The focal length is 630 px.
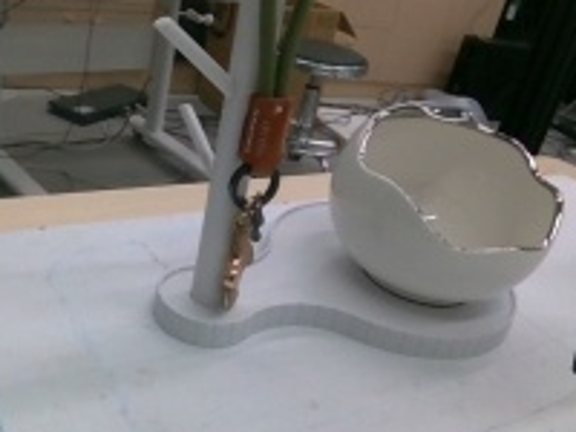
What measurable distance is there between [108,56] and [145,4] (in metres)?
0.202

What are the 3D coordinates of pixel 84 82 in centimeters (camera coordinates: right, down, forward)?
(-81.2, -53.6, 242.4)

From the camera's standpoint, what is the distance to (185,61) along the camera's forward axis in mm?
2707

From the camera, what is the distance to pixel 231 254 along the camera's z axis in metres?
0.326

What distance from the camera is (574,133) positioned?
3.493 meters

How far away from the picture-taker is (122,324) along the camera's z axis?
1.091 ft

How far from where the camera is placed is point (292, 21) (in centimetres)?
27.9

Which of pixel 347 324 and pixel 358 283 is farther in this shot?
pixel 358 283

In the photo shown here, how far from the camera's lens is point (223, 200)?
31.2 cm

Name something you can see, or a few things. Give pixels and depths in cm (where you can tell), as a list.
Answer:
- cracked-egg bowl (442, 211)
- branched post (243, 84): 28.6 cm
- white stand (326, 318): 36.9 cm

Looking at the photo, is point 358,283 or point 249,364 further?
point 358,283

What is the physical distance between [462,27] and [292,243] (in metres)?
3.415

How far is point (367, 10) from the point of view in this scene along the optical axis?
123.10 inches

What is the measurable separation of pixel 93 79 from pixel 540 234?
2227 millimetres

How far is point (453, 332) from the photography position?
37.6cm

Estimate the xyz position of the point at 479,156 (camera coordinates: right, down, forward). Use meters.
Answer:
(0.125, -0.039, 0.430)

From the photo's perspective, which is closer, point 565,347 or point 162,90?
point 565,347

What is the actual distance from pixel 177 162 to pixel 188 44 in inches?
73.03
